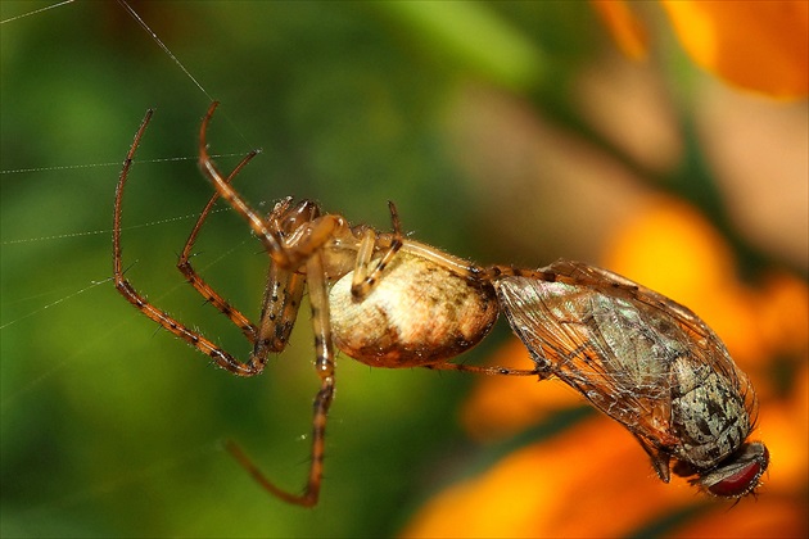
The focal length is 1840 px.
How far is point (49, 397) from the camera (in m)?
0.081
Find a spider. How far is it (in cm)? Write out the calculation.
Pixel: (344, 298)
Endpoints: (113, 240), (537, 371)
Span in pixels = sqrt((537 - 113)^2 + (371 - 240)^2) = 444 px
Actual span ≈ 1.8 cm
Distance from the camera = focal length * actual span / span in pixels = 1840 * 1.8 / 444 = 7.5 cm
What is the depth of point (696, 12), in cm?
6.7
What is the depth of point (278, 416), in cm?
8.4
